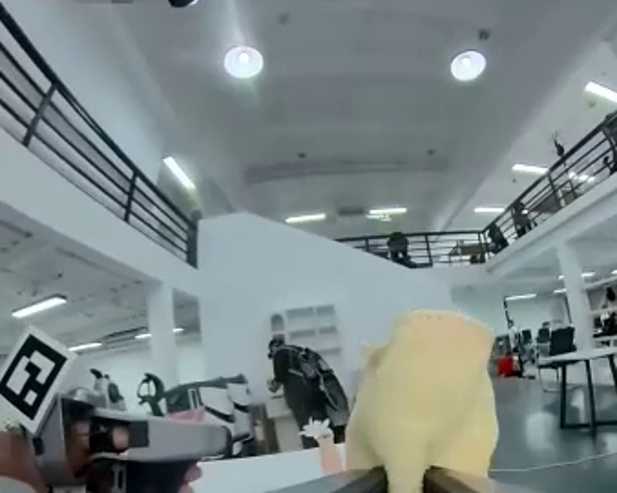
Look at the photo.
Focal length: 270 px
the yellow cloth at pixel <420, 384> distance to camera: 9 centimeters
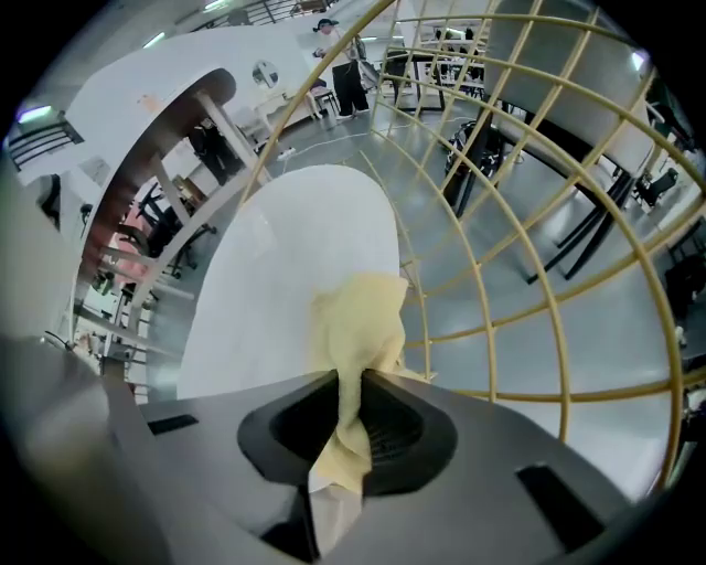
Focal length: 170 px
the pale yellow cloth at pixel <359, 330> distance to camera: 11 centimeters
